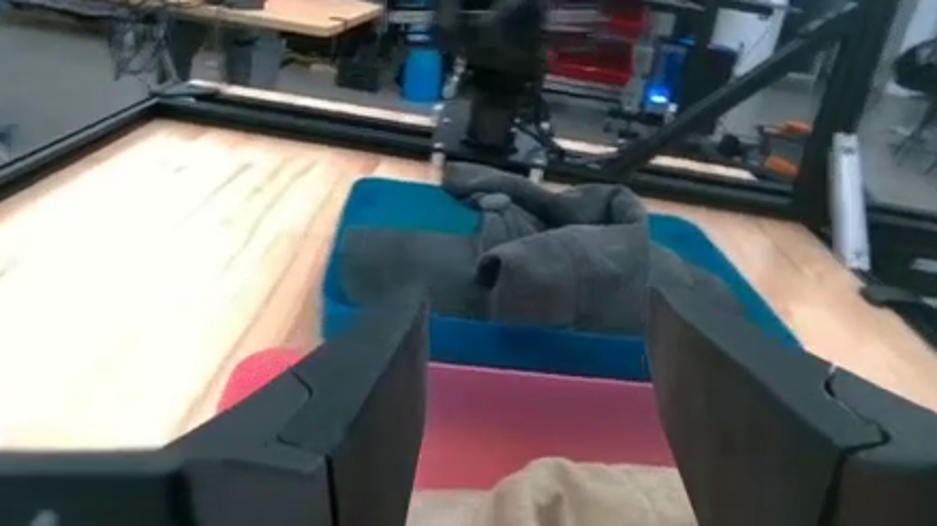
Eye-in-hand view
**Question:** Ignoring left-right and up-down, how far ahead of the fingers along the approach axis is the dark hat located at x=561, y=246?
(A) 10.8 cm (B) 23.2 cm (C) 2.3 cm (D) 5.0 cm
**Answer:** B

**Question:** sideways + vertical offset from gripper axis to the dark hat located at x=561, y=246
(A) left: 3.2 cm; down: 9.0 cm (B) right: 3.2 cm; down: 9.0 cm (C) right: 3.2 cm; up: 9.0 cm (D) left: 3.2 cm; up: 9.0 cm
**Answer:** B

